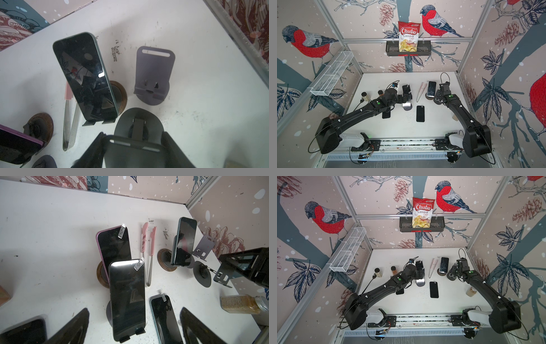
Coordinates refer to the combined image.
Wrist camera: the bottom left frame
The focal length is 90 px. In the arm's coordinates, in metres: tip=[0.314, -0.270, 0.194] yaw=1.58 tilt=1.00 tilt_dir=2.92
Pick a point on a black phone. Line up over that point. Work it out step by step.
Black phone: at (128, 299)
Spot straight below the gripper: (115, 312)
Offset right in the picture: about 0.020 m
Offset up in the picture: about 0.020 m
Picture right, in the arm's axes = (cos(yaw), sin(yaw)) = (cos(1.58), sin(1.58)) = (-0.009, 1.000)
Picture up, in the arm's axes = (-sin(yaw), cos(yaw)) = (-1.000, -0.009)
Move = offset right * picture right + offset up * picture up = 0.020 * (-0.009, 1.000) + 0.020 * (-1.000, -0.009) = (-0.020, 0.020) m
Target = tip + move = (0.314, -0.270) + (-0.020, 0.020) = (0.294, -0.250) m
Distance to move = sqrt((-0.020)^2 + 0.020^2) = 0.028 m
Lined up before the move (within 0.02 m)? 0.028 >= 0.02, so no
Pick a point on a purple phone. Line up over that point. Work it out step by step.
Purple phone: at (113, 245)
Spot straight below the gripper: (115, 312)
Offset right in the picture: about -0.019 m
Offset up in the picture: about 0.115 m
Picture right, in the arm's axes = (cos(yaw), sin(yaw)) = (cos(1.58), sin(1.58)) = (-0.009, 1.000)
Picture up, in the arm's axes = (-sin(yaw), cos(yaw)) = (-1.000, -0.009)
Move = offset right * picture right + offset up * picture up = -0.019 * (-0.009, 1.000) + 0.115 * (-1.000, -0.009) = (-0.115, -0.020) m
Target = tip + move = (0.314, -0.270) + (-0.115, -0.020) = (0.199, -0.290) m
Distance to move = sqrt((-0.115)^2 + (-0.020)^2) = 0.117 m
Lined up before the move (within 0.02 m)? 0.117 >= 0.02, so no
